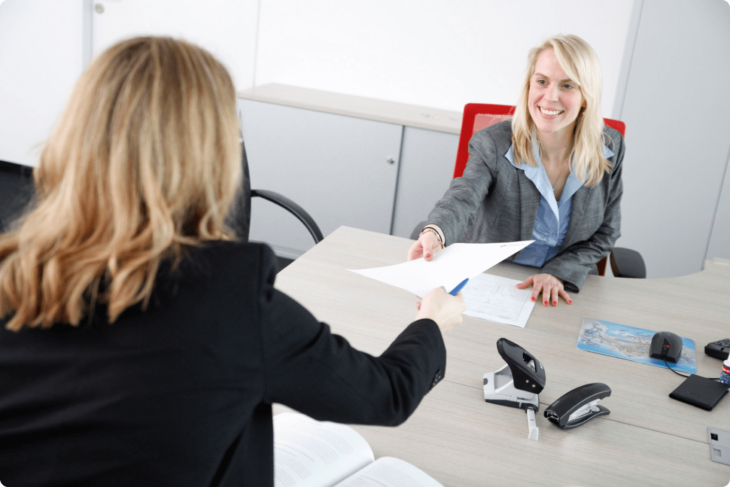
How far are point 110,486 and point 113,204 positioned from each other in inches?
12.3

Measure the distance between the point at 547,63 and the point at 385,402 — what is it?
53.4 inches

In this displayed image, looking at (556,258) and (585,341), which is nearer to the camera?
(585,341)

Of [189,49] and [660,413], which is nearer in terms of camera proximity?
[189,49]

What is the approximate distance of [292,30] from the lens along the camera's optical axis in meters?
3.44

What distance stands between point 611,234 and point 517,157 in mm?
388

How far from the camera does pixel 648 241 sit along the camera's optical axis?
3240mm

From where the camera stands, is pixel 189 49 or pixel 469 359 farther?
pixel 469 359

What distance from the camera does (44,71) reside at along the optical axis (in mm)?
3846

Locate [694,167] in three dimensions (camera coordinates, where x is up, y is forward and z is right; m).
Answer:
(0.38, 3.07, 1.65)

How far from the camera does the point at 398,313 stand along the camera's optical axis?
1.49 m

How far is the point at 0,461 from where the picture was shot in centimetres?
71

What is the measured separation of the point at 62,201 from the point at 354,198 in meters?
2.53

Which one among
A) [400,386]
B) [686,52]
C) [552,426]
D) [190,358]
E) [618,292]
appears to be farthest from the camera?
[686,52]

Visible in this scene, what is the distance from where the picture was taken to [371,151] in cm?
306

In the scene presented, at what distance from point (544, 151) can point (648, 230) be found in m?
1.63

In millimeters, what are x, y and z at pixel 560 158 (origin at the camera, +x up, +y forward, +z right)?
(262, 1907, 607)

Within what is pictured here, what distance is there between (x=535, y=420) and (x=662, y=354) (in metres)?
0.43

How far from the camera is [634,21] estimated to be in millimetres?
2979

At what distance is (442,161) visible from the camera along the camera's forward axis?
3020 millimetres

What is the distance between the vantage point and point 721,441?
1.10 metres

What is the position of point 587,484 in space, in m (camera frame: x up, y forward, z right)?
(-0.38, 0.98, 0.35)

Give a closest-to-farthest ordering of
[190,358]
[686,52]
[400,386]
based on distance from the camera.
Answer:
[190,358] < [400,386] < [686,52]
